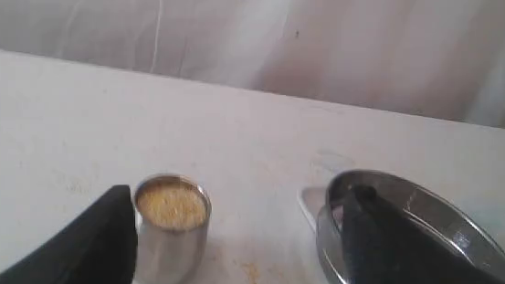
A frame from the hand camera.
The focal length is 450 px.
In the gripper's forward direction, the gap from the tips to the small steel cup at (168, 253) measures 191 mm.
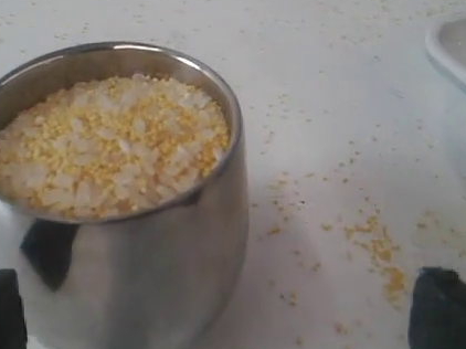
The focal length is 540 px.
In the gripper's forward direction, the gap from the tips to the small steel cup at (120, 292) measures 7 mm.
